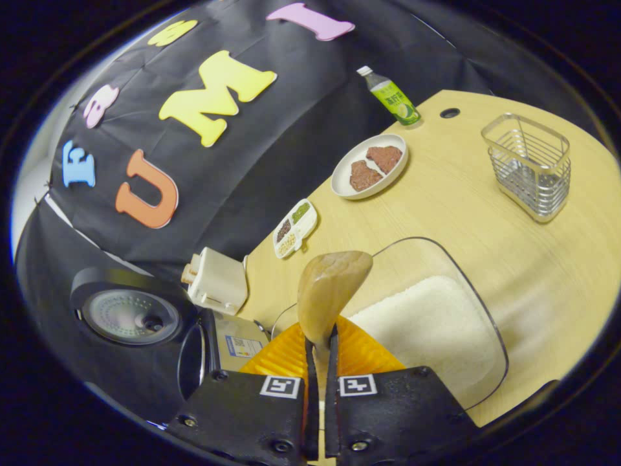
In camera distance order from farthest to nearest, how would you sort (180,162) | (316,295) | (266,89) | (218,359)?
(180,162)
(266,89)
(218,359)
(316,295)

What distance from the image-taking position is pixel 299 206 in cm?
61.0

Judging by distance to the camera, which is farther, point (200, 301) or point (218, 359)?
point (200, 301)

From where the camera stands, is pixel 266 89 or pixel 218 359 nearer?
pixel 218 359

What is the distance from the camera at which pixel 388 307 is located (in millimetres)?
236

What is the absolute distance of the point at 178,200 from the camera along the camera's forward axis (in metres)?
0.665

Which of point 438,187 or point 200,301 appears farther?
point 200,301

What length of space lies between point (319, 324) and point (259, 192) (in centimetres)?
66.4

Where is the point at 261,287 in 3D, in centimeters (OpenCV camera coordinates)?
(-13.7, 17.0, 54.1)

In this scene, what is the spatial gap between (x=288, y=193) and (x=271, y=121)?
0.967 ft

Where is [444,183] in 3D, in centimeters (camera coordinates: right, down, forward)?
(21.4, -9.2, 27.4)

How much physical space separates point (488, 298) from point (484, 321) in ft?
0.097

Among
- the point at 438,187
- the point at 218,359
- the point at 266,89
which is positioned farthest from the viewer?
the point at 266,89

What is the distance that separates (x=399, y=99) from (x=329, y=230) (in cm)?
38.5

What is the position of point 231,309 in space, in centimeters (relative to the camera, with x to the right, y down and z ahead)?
(-23.8, 25.5, 54.8)

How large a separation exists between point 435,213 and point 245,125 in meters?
0.612

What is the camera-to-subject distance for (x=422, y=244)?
0.257 metres

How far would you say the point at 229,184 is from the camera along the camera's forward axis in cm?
67.0

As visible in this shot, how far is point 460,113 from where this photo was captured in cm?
29.7

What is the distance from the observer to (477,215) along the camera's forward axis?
205 mm

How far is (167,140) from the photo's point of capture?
1.748 feet

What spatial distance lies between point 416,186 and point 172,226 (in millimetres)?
852

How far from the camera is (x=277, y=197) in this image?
72.0 cm
